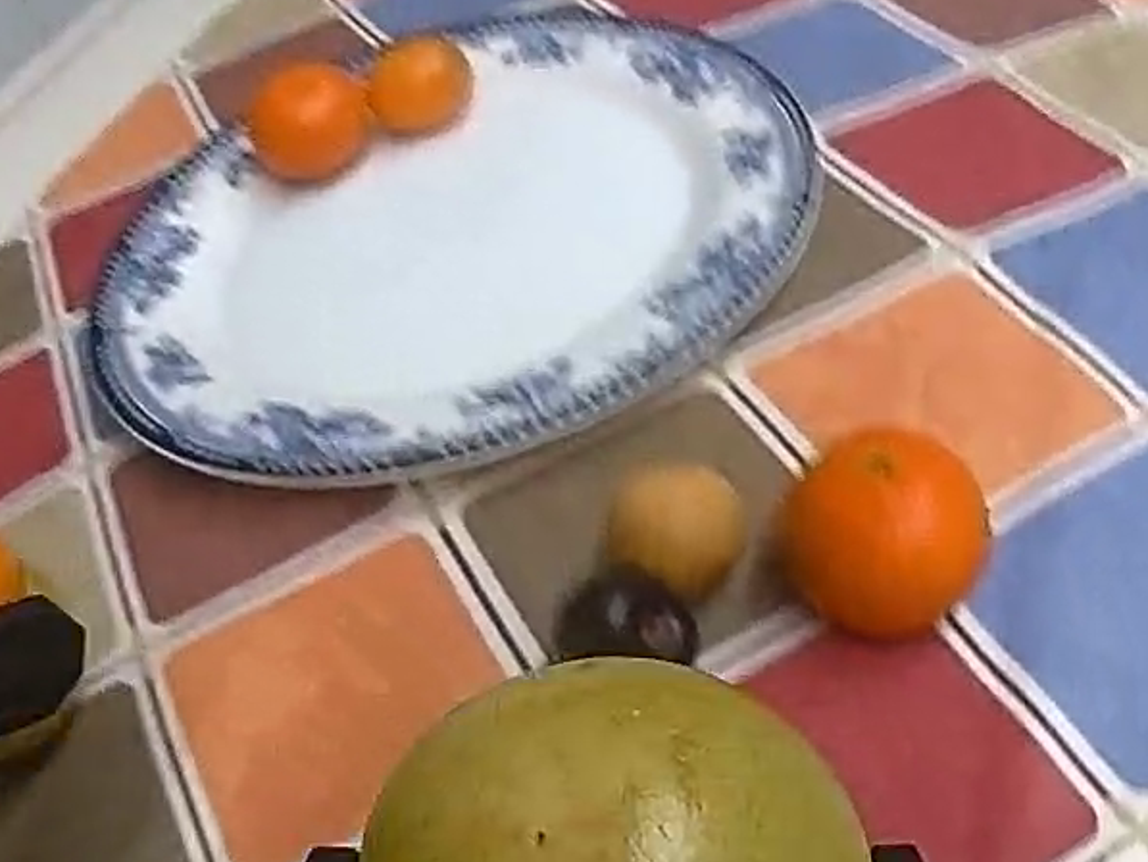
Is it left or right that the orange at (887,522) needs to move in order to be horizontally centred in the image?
left
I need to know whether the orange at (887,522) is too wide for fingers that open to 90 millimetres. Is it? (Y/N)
N
